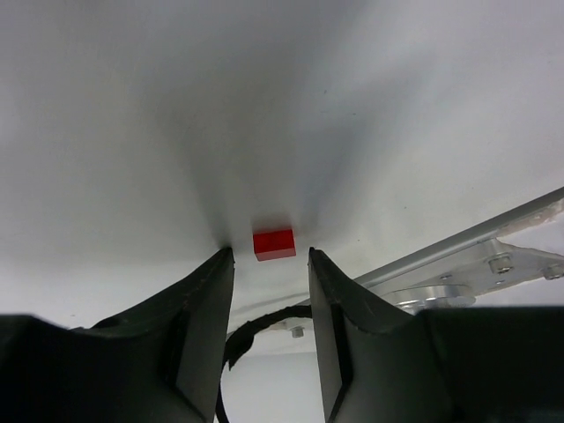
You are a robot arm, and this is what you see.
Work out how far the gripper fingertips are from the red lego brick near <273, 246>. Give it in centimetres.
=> approx 1.7 cm
